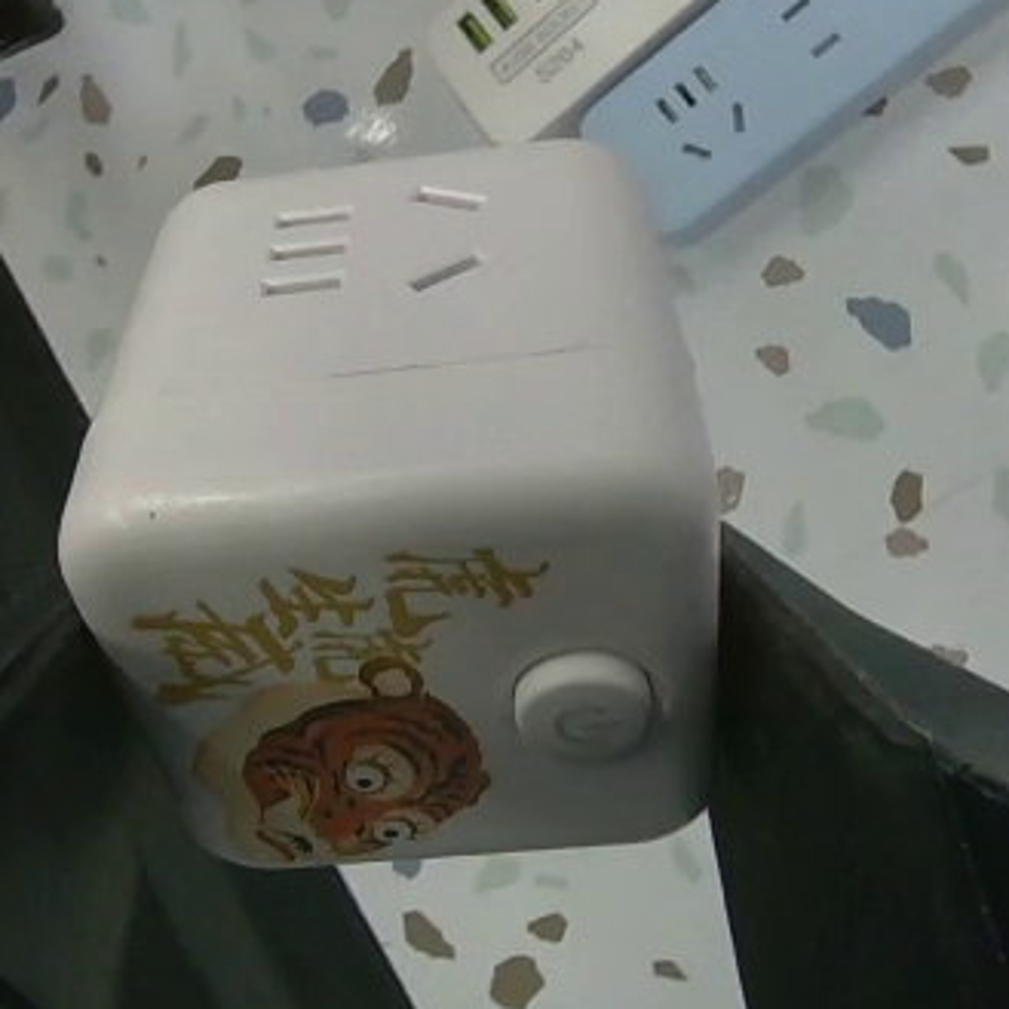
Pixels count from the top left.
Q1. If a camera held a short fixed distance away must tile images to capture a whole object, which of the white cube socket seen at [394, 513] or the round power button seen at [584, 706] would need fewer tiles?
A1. the round power button

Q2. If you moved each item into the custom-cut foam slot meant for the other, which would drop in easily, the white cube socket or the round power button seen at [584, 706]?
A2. the round power button

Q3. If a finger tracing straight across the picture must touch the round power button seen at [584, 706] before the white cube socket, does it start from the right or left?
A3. right

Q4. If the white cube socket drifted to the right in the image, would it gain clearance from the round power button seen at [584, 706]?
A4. no

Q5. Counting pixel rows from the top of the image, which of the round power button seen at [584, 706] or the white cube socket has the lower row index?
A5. the white cube socket

